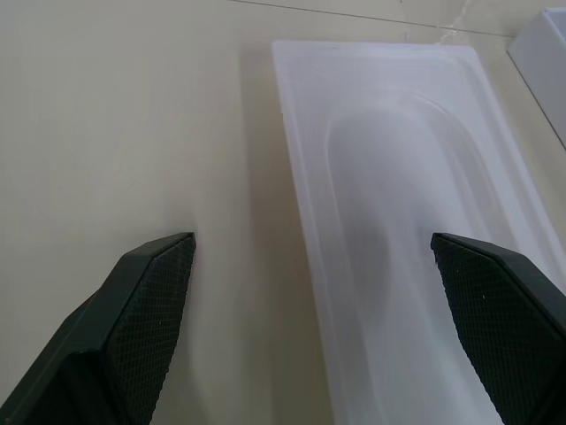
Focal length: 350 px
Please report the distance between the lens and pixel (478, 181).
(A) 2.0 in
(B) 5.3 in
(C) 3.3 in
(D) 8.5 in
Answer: B
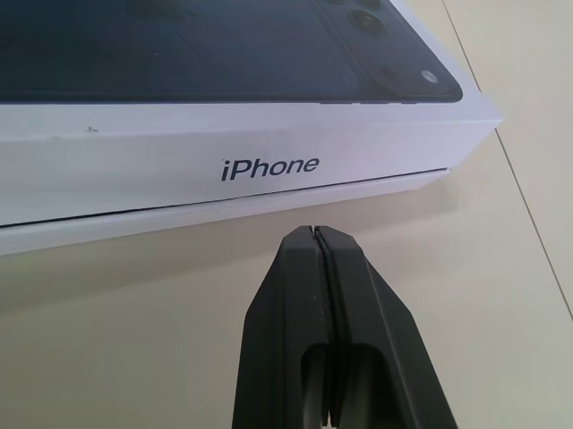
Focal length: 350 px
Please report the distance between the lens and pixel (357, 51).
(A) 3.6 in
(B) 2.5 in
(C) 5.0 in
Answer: C
